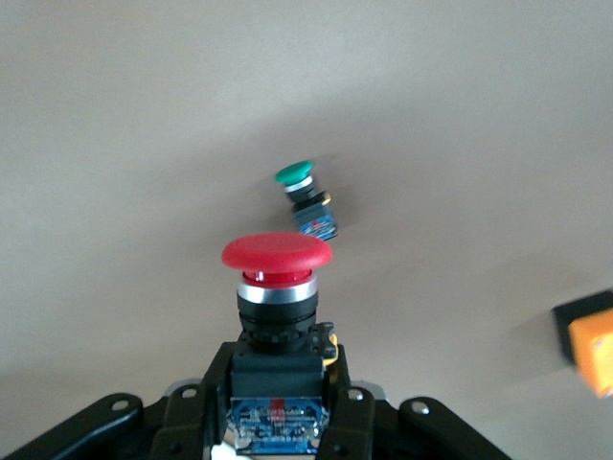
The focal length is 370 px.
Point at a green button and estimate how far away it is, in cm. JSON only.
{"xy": [294, 172], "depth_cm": 34.8}
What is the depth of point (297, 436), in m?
0.134
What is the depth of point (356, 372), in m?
0.457
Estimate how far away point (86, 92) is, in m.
0.347
